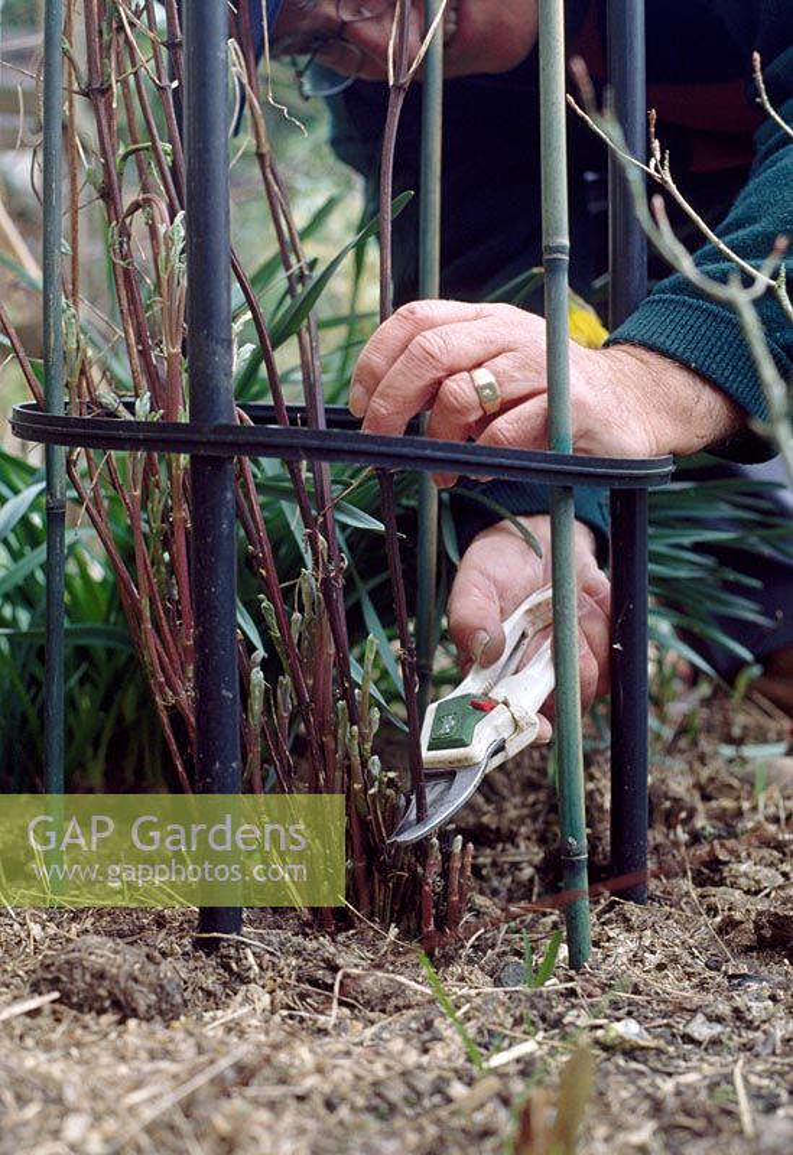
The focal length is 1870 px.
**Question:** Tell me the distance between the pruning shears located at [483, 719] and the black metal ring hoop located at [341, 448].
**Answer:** ~178 mm

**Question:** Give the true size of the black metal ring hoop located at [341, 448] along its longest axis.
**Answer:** ~279 mm

